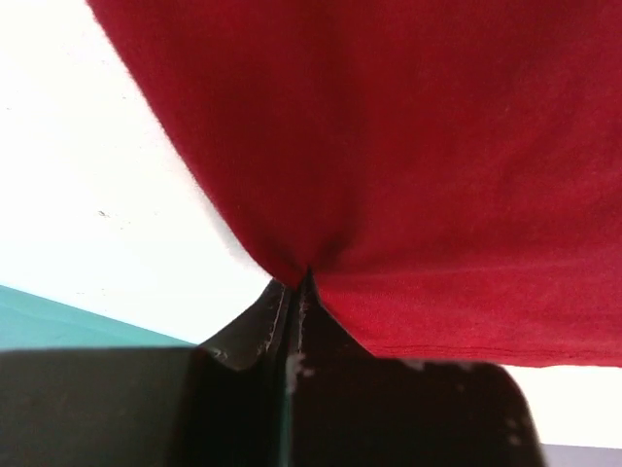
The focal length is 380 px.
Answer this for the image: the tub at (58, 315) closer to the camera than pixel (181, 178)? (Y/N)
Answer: N
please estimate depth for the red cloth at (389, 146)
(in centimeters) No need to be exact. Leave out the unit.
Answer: 10
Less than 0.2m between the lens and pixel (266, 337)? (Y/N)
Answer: Y
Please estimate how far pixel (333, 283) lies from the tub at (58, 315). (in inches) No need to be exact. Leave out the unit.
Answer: 5
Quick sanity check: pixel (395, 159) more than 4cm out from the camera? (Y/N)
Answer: Y
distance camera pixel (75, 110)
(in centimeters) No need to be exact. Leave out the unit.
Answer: 10
